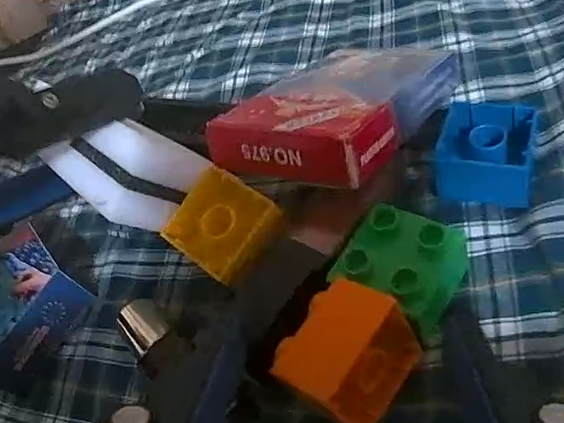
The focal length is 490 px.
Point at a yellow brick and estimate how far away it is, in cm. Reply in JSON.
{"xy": [221, 232], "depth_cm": 15.8}
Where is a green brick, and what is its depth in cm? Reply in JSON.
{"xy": [404, 264], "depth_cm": 13.6}
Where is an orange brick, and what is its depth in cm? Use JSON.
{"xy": [348, 355], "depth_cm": 11.1}
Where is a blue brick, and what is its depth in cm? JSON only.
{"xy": [484, 153], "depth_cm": 15.6}
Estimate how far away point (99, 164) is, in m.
0.150
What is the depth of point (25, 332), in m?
0.157
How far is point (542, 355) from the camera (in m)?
0.126
